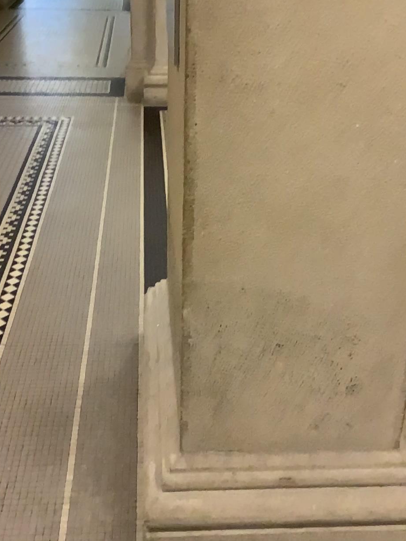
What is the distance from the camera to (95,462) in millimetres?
2101

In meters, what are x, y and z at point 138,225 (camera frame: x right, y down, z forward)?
(-0.32, -0.22, 3.40)

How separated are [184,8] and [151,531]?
123cm

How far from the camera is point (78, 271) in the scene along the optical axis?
3026 millimetres

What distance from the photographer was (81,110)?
4.73 metres

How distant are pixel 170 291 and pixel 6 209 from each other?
7.36 feet

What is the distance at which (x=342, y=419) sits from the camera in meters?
1.73

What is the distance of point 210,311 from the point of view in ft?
5.08

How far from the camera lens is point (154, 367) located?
82.2 inches

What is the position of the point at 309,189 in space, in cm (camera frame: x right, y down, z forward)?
(22, -16, 142)

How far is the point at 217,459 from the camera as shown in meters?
1.74

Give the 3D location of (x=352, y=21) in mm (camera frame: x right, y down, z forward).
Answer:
(274, -456, 1254)

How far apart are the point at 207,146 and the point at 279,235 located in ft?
0.83

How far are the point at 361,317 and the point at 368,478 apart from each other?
0.45m

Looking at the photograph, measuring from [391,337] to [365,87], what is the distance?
594mm

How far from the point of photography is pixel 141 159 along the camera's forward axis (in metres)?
4.13

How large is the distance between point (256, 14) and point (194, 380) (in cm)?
82

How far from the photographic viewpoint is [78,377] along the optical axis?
95.5 inches
